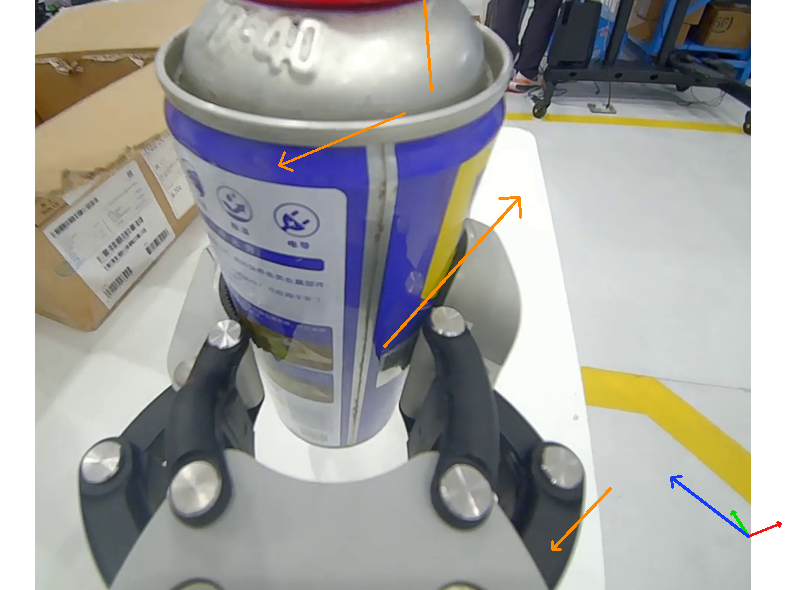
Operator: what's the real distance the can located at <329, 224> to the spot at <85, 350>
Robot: around 13.1in
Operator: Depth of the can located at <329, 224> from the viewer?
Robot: around 2.3in
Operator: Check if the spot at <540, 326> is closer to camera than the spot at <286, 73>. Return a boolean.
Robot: false
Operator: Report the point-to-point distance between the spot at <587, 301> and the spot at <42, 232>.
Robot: around 47.2in
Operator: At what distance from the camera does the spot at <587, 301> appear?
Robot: around 43.3in
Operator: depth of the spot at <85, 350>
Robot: around 10.8in
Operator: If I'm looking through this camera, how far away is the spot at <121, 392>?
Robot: around 10.0in
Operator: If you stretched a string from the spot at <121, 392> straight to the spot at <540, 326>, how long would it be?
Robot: around 12.7in
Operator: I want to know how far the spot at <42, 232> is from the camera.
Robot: around 8.7in
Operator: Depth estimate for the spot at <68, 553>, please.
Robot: around 7.6in
